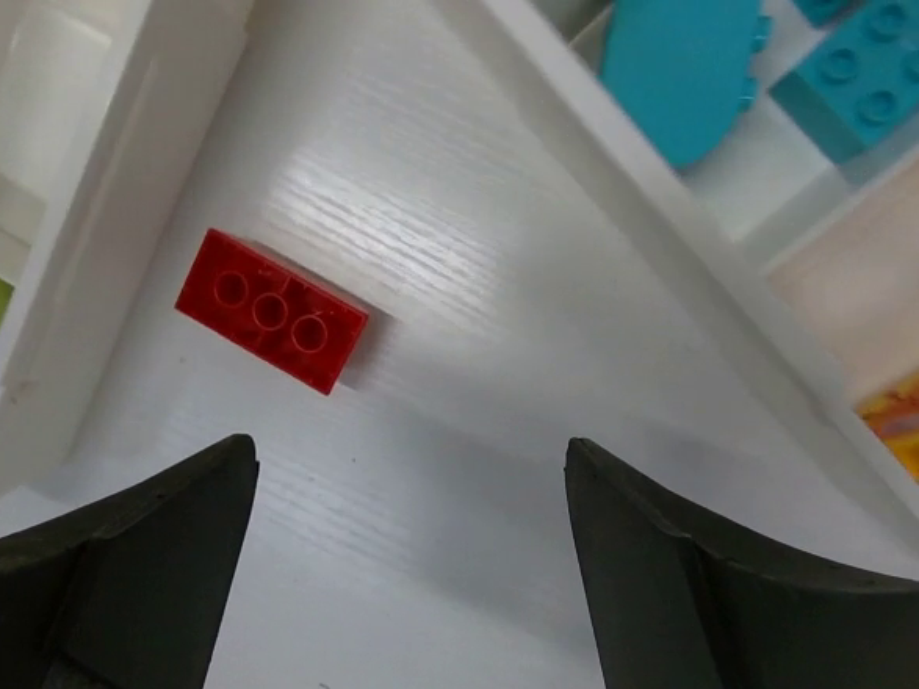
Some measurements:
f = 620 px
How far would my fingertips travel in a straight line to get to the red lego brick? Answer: 9.8 centimeters
